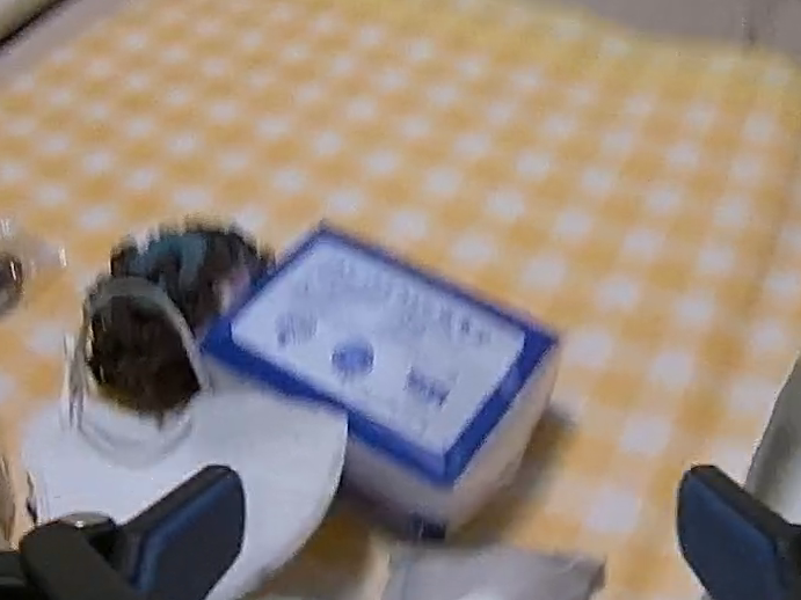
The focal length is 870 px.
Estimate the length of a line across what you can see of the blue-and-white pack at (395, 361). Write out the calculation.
Actual span ~ 12.8 cm
Edges: (276, 261), (520, 465)
Apparent span = sqrt((520 - 276)**2 + (465 - 261)**2) = 318 px
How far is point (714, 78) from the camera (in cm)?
54.3
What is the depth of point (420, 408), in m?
0.303
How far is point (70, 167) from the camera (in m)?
0.478
